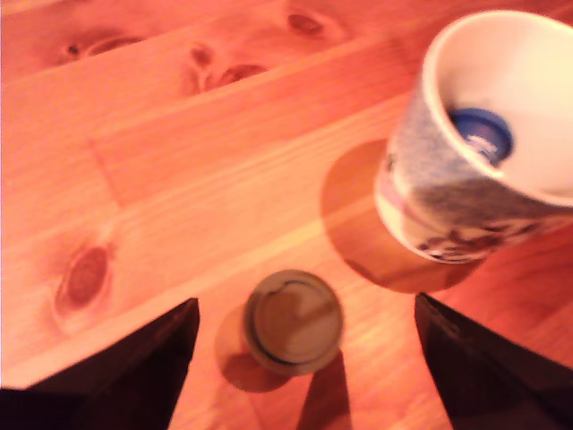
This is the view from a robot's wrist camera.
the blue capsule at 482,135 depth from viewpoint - 18.5 cm
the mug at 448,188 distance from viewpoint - 14.3 cm
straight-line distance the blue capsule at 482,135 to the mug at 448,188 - 5.9 cm
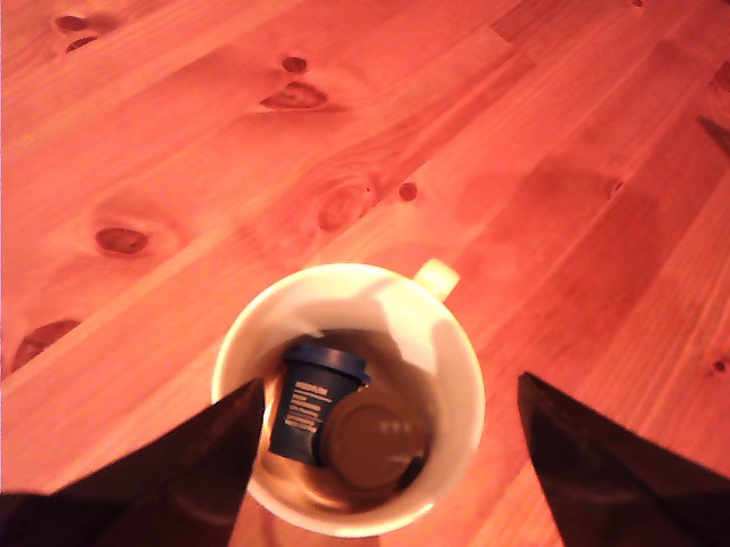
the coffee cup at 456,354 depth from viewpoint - 16.9 cm
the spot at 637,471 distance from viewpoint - 8.0 cm
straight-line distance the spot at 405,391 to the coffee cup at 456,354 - 4.7 cm
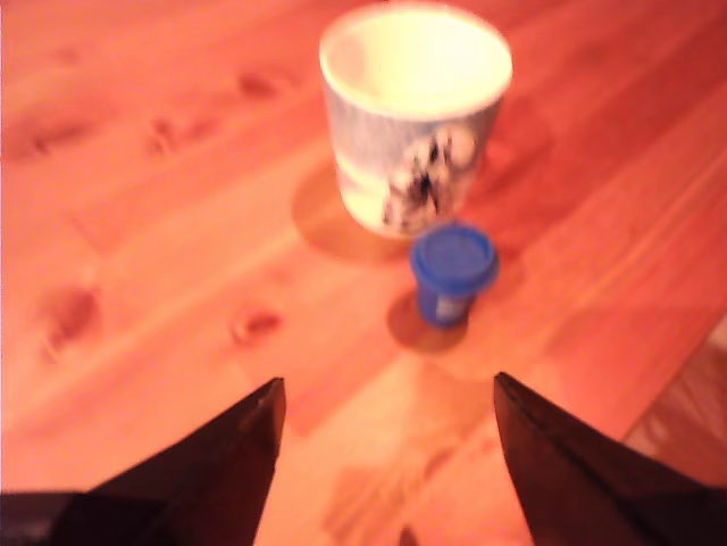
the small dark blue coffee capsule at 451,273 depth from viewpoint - 20.4 cm
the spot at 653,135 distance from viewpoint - 31.8 cm
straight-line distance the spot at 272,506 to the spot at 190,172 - 18.9 cm
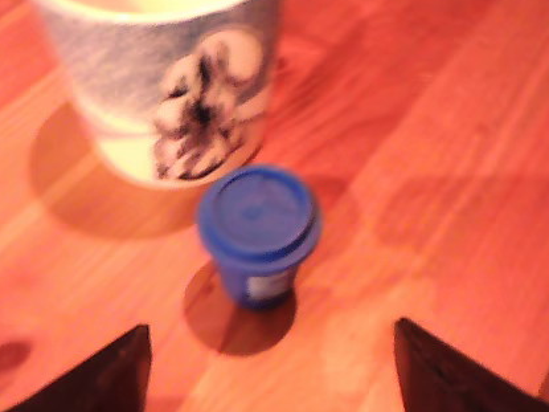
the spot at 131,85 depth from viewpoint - 17.8 cm
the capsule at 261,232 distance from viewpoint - 16.7 cm
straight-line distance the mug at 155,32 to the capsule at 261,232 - 6.2 cm
